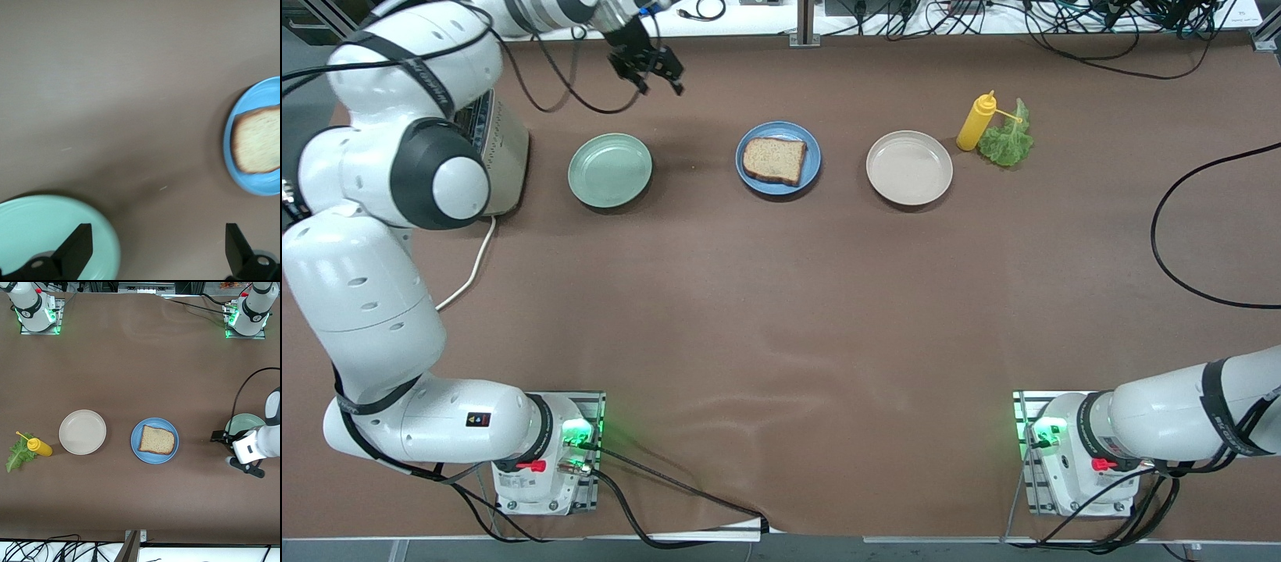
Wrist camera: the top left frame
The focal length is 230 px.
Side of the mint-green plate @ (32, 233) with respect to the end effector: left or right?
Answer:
Left
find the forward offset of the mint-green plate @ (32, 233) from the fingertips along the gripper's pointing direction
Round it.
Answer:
13cm
